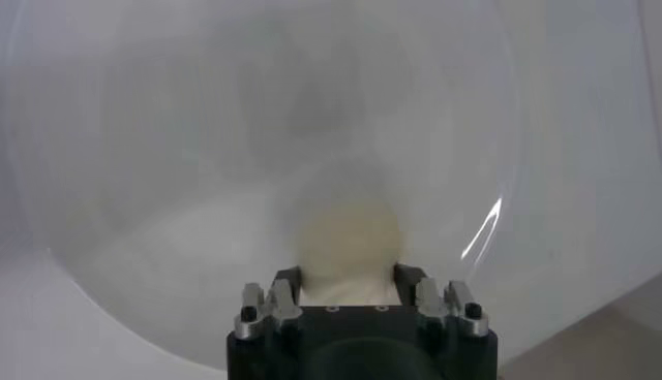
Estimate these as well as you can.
What distance separates the spot at pixel (565,61) from the camera?
It's 0.275 meters away.

What distance separates the plate at (156,156) from the camera?
It's 0.205 meters away.

What distance separates the spot at pixel (47,106) from the camera?
It's 0.185 meters away.

What distance separates the spot at pixel (535,239) from the camera?
It's 0.288 meters away.

What distance separates the spot at pixel (91,109) from the camera?
It's 0.192 meters away.

What distance separates the spot at pixel (32,360) from the camera?
It's 0.203 meters away.

